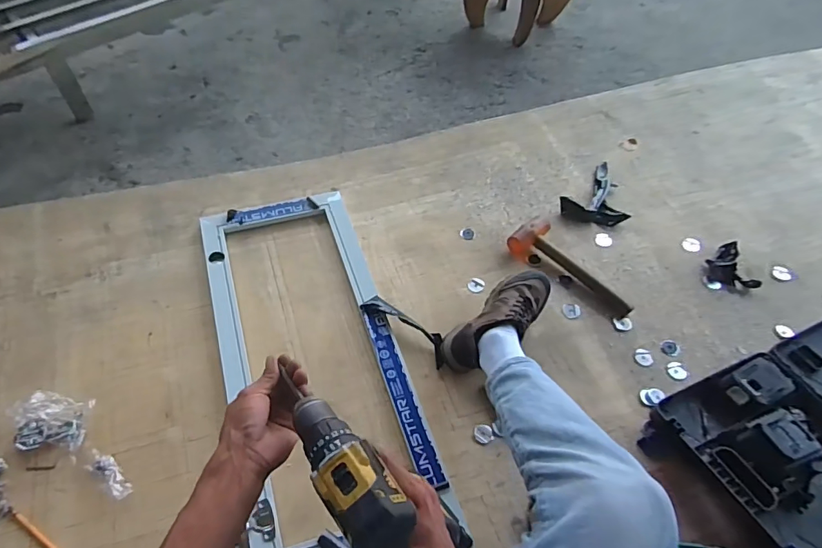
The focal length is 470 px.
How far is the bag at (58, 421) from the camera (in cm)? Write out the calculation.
Edge pixels: (14, 412), (89, 412)
Real span ≈ 13.3 cm
Span in pixels = 89 − 14 = 75 px
Distance = focal length × real span / span in pixels = 470 × 13.3 / 75 = 83.3 cm
